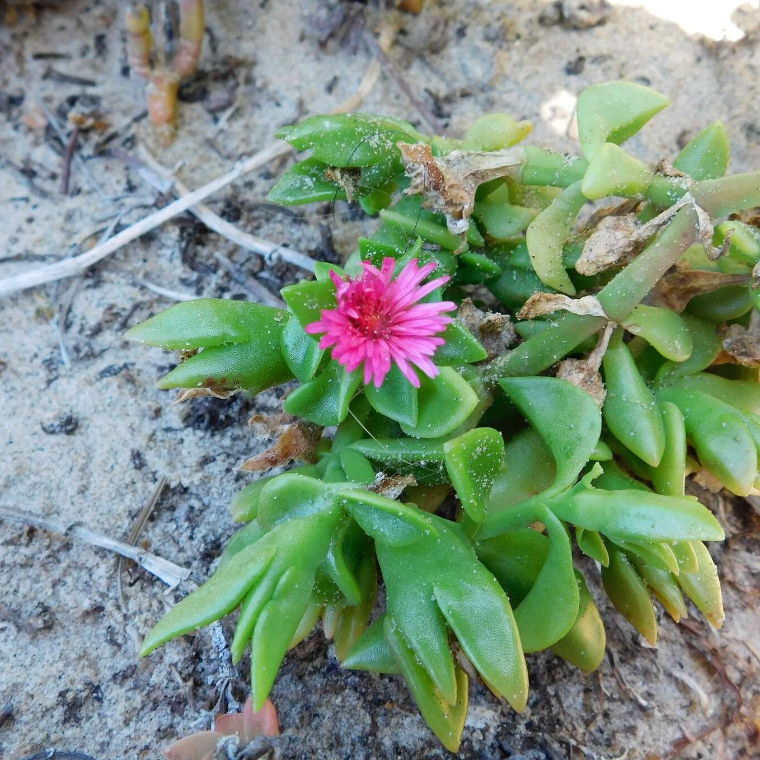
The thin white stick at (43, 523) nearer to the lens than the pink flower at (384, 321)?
No
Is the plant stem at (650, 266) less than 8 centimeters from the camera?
No
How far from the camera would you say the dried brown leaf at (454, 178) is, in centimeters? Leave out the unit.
13.1
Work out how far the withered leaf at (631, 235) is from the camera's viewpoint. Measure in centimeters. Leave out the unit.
12.9
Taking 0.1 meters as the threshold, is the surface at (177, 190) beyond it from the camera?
Yes
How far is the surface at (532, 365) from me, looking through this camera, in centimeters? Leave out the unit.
13.0
